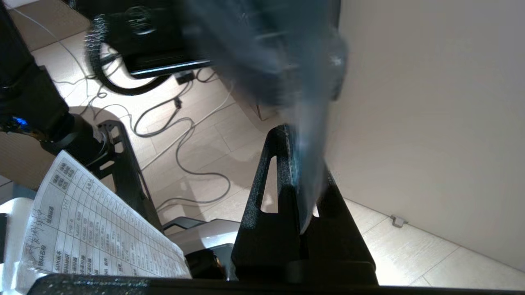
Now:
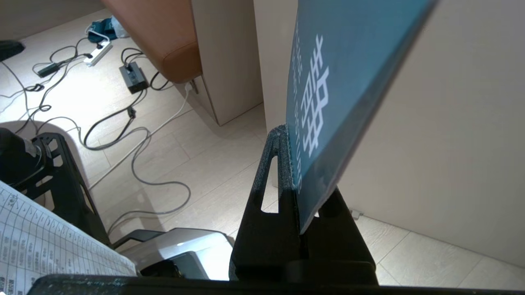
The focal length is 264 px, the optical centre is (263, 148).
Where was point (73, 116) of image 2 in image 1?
[126, 104]
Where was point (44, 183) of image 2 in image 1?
[107, 167]
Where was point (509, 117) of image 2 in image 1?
out of view
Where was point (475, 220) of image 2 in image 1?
out of view
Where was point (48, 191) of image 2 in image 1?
[110, 175]
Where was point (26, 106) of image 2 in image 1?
[86, 92]
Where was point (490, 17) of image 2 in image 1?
out of view
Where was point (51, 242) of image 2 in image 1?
[118, 225]
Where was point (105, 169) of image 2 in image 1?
[152, 155]
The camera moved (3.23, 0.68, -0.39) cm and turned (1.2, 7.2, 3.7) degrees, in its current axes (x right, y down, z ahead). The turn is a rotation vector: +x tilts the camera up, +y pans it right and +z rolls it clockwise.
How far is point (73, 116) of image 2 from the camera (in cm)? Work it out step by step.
In image 1: (126, 104)
Lens distortion: small
Corrected for the turn = (126, 104) rotated by (-1.2, -7.2, -3.7) degrees = (79, 117)
Disparity in x = 79 - 73 = 6 px, too small to triangulate
Estimated depth ≈ 138.4 cm
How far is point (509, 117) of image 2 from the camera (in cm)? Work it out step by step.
In image 1: out of view, so can't triangulate
Estimated depth ≈ 43.4 cm
